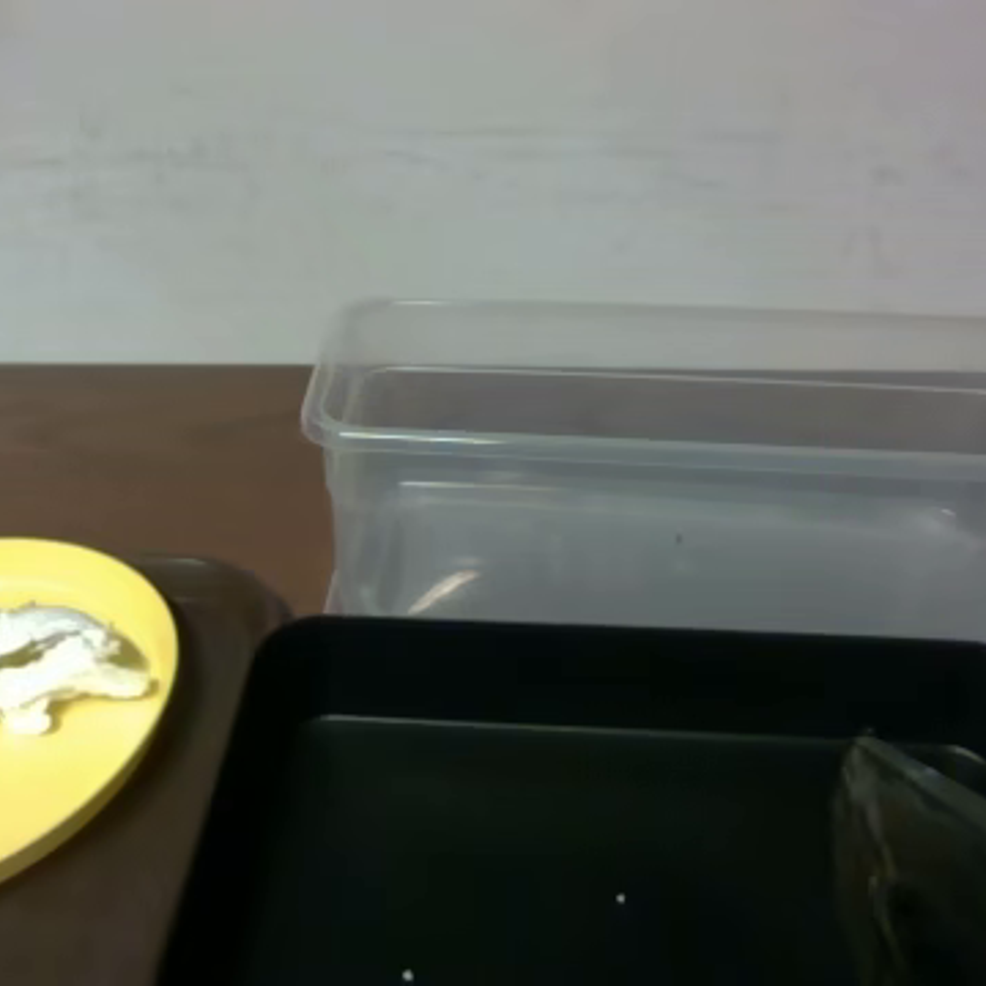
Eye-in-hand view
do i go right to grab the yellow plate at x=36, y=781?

No.

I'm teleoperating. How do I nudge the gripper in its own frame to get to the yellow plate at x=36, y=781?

Left 116 millimeters, down 142 millimeters, forward 157 millimeters.

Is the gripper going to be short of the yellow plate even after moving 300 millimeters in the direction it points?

No.

